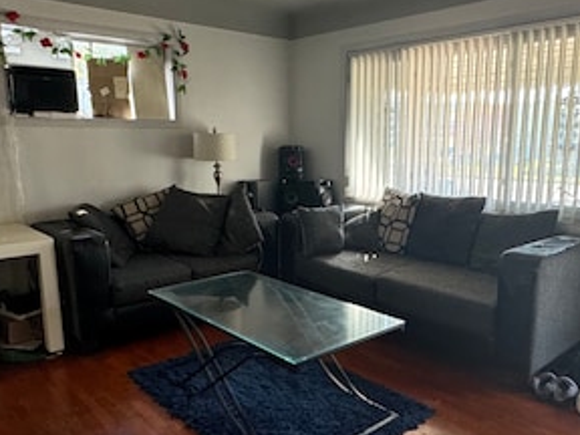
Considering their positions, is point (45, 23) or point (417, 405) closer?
point (417, 405)

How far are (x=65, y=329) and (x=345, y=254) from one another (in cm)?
187

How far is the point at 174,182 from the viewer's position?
4222 millimetres

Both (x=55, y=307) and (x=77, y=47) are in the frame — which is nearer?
(x=55, y=307)

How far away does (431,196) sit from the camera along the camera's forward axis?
361 cm

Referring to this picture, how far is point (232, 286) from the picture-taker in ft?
9.34

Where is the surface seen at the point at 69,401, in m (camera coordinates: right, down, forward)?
(-1.07, 0.91, 2.52)

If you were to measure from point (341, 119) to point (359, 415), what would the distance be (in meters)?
2.78

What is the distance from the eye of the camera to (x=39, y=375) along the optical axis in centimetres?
281

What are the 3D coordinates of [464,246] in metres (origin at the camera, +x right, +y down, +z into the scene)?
(1.15, 0.20, 3.23)

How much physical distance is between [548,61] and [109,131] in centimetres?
302

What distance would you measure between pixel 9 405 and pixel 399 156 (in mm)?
3051

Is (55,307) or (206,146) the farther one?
(206,146)

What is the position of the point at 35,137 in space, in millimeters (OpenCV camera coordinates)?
(-1692, -517, 3562)

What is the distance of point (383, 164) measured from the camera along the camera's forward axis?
4.17 meters

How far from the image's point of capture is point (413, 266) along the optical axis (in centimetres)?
324

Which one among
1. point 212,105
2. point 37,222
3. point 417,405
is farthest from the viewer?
point 212,105

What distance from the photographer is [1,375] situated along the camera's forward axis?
2822mm

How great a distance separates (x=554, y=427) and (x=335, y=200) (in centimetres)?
270

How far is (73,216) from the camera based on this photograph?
348 cm

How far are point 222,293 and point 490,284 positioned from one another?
4.99 ft

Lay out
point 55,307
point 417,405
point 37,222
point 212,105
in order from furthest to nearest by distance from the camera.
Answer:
point 212,105, point 37,222, point 55,307, point 417,405

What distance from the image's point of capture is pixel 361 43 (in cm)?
419
